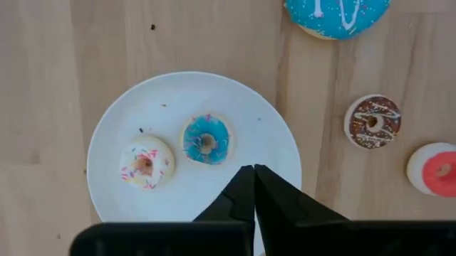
Pushing the small blue sprinkled donut at 206,136 over toward the small brown donut at 372,116: left or right, camera view?
right

Suppose the small blue sprinkled donut at 206,136 was accidentally set down in the small brown donut at 372,116's spot. To return it, should it go left or right in this view?
left

